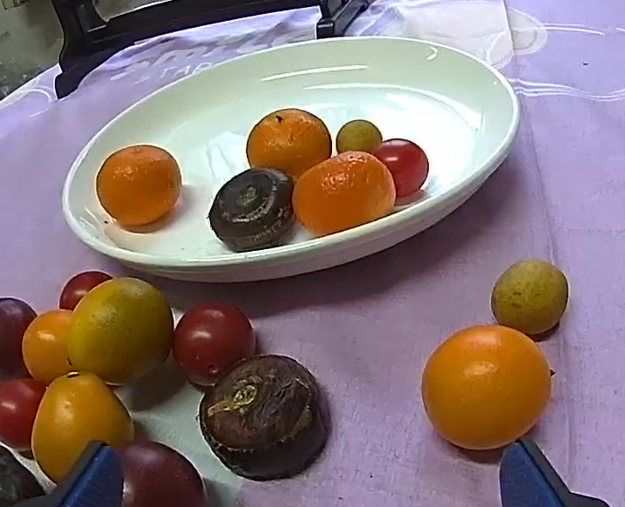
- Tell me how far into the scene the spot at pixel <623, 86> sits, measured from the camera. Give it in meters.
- ~0.301 m.
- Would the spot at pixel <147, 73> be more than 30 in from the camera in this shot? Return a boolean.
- False
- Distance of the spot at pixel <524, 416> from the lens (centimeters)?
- ~13.7 cm.
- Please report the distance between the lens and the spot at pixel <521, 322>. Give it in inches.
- ~6.9 in.
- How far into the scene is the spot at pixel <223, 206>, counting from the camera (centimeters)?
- ~24.5 cm.
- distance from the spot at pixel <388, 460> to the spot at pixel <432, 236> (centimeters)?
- ~11.1 cm.
